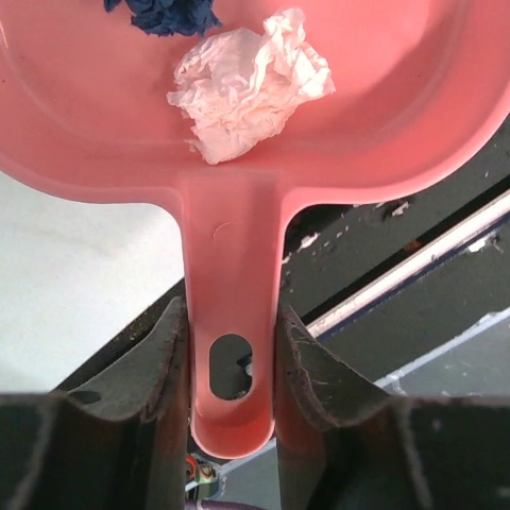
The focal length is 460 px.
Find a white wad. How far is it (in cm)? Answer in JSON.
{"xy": [249, 80], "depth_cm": 11.9}
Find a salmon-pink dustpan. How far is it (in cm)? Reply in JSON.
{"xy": [57, 107], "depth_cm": 13.1}
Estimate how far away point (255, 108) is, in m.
0.125
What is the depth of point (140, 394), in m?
0.078
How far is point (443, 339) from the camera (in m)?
0.272
